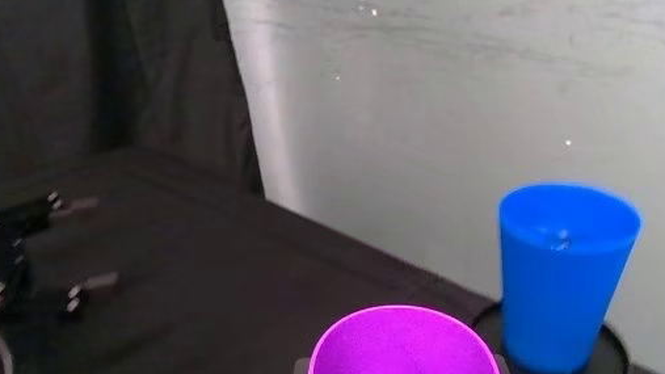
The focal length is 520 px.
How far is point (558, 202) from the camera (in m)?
0.269
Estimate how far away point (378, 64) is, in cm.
82.2
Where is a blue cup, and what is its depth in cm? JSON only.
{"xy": [567, 234], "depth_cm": 27.4}
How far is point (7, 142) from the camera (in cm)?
74.1
